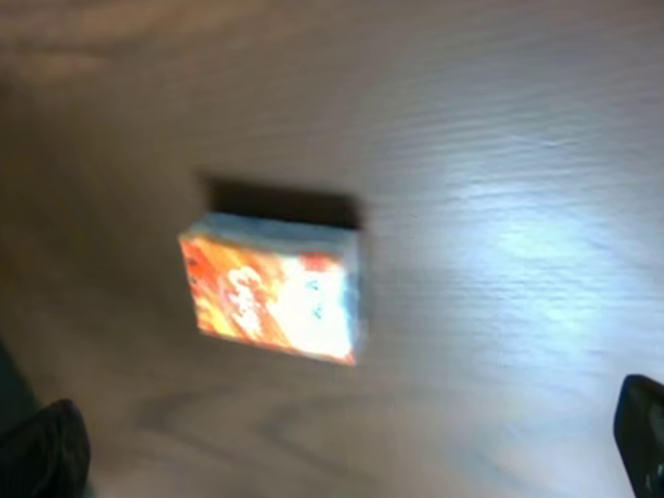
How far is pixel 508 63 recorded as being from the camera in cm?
16.7

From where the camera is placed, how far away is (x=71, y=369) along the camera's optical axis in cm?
35.8

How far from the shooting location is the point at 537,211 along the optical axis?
0.187 meters

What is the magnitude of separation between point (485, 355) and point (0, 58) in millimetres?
263

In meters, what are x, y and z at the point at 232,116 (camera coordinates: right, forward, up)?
(-0.041, 0.215, 0.054)

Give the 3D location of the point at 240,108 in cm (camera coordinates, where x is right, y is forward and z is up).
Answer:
(-3.7, 21.2, 5.7)

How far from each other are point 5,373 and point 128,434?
0.099 metres

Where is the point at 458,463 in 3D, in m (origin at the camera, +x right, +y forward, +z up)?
(0.064, 0.264, -0.108)

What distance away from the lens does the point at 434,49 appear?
0.174 meters

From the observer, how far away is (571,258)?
19.1 cm

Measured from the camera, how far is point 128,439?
376mm

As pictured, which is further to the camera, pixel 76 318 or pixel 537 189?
pixel 76 318

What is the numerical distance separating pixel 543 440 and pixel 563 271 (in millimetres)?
90

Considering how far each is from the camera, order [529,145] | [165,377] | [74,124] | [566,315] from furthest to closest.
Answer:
[165,377] → [74,124] → [566,315] → [529,145]

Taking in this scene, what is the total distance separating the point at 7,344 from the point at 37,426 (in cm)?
34.6

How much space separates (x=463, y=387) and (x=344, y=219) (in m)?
0.096

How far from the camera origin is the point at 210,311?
9.07 inches

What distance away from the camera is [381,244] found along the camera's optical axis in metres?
0.218

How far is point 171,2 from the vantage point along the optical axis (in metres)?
0.201

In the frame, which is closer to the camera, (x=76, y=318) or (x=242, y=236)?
(x=242, y=236)

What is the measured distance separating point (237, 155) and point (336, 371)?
0.117 m

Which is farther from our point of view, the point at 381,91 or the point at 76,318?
the point at 76,318

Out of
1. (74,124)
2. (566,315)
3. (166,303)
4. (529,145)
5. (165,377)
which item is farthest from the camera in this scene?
(165,377)
